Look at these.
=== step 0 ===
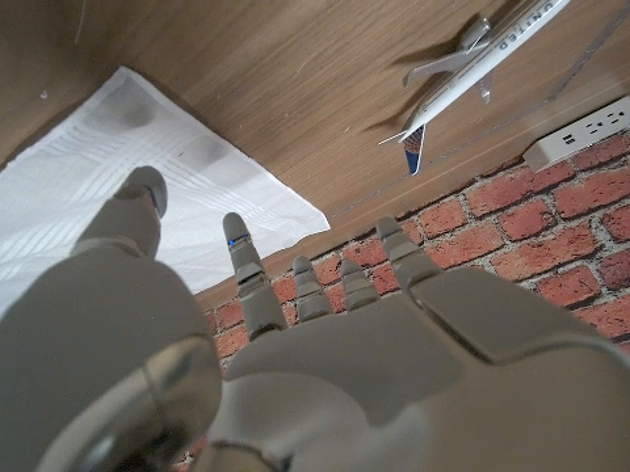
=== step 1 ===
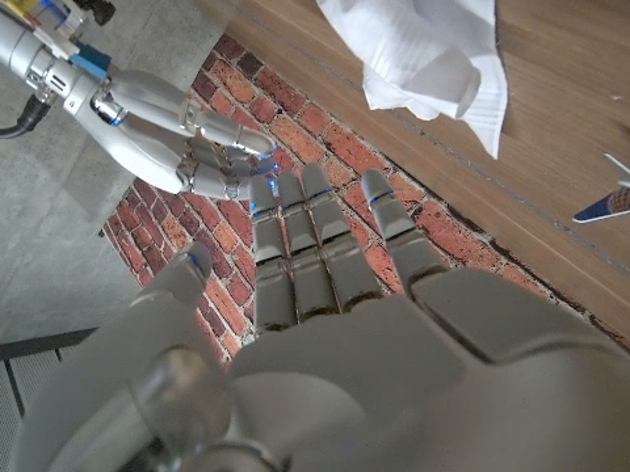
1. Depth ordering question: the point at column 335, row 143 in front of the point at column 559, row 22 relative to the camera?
no
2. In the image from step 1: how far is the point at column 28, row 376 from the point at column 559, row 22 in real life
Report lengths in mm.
Straight line: 1738 millimeters.
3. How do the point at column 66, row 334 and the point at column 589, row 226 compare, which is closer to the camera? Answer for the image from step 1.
It's the point at column 589, row 226.
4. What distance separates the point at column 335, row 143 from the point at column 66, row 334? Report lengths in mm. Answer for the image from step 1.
Approximately 1532 millimeters.
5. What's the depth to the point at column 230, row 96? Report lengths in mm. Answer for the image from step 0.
About 165 millimeters.
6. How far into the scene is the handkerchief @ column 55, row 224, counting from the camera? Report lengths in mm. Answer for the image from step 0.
About 188 millimeters.
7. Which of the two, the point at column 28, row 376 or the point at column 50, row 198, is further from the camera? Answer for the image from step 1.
The point at column 28, row 376, I'd say.
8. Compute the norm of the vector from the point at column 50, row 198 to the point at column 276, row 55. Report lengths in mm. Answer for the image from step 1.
My estimate is 856 millimeters.
